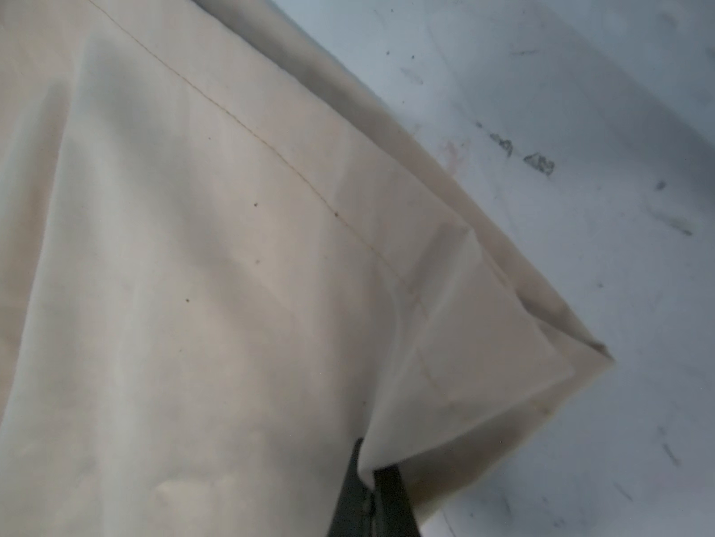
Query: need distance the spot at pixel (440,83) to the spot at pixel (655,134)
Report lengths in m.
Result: About 0.063 m
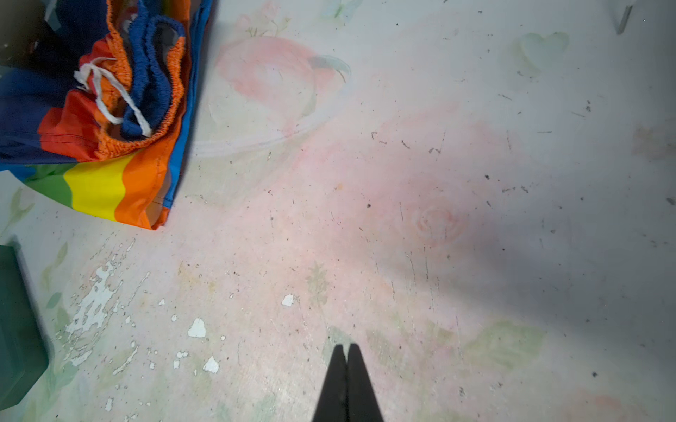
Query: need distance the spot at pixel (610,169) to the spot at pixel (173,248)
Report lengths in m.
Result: About 0.390 m
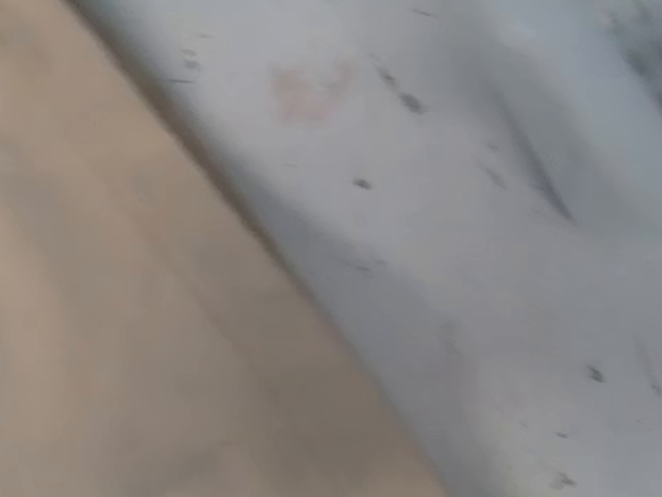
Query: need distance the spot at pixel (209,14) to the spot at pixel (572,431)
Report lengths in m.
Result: About 0.181 m
